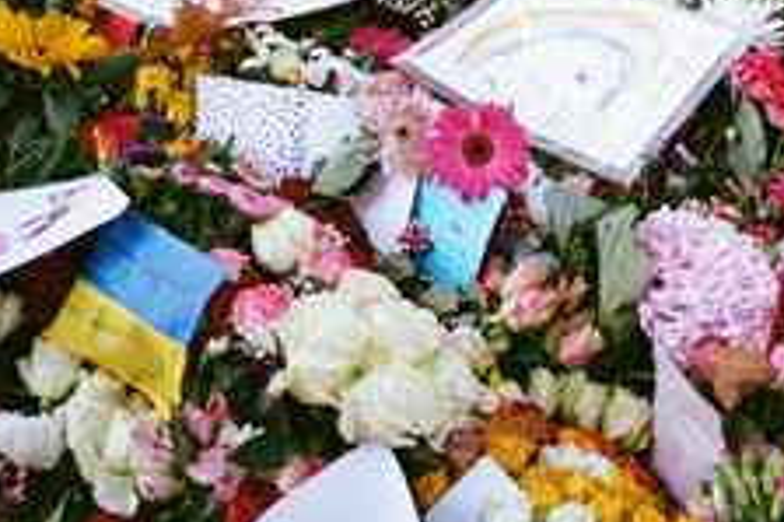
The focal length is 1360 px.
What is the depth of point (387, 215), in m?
1.357
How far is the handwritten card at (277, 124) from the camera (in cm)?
137.2
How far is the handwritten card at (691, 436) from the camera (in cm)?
118.8
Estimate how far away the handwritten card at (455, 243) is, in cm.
131.9
